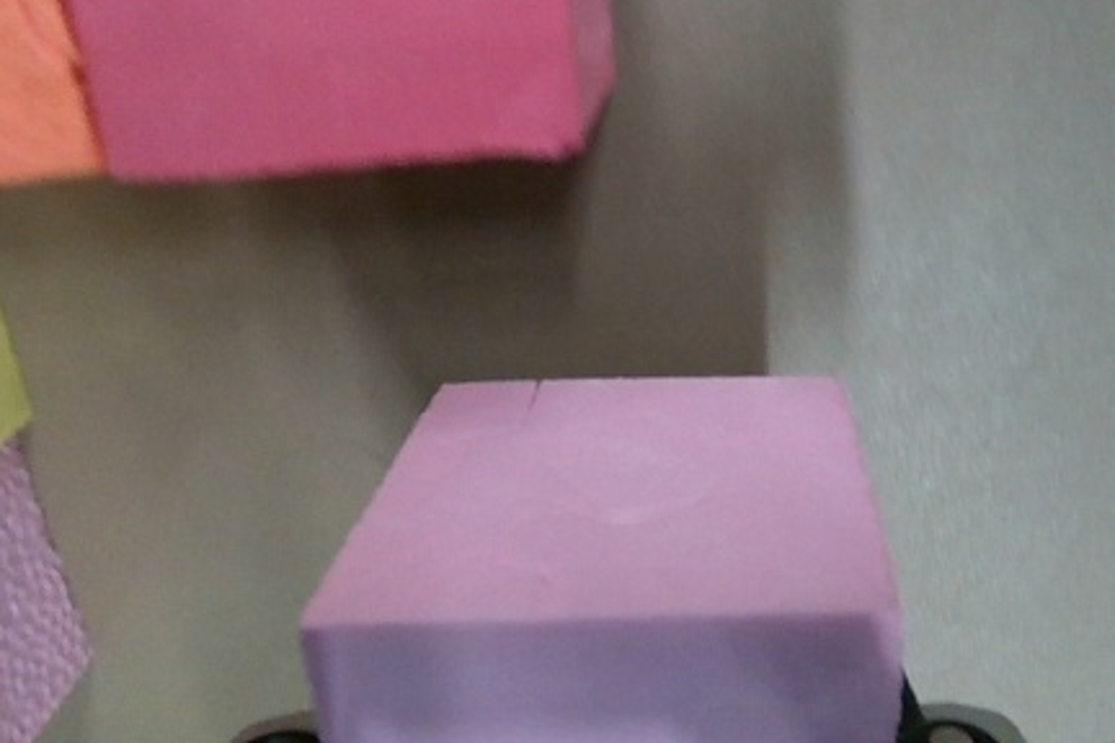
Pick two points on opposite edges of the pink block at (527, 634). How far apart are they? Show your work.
Physical size ≈ 6.2 cm
Edge pixels: (303, 634), (899, 634)
Apparent size = 899 - 303 = 596 px
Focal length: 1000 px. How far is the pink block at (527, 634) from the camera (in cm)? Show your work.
Distance from the camera = focal length · physical size / apparent size = 1000 · 6.2 / 596 = 10.4 cm
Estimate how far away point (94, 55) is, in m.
0.117
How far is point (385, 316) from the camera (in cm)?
19.4
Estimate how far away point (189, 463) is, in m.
0.204
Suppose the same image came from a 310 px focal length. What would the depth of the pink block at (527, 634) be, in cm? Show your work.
Distance from the camera = focal length · physical size / apparent size = 310 · 6.2 / 596 = 3.2 cm
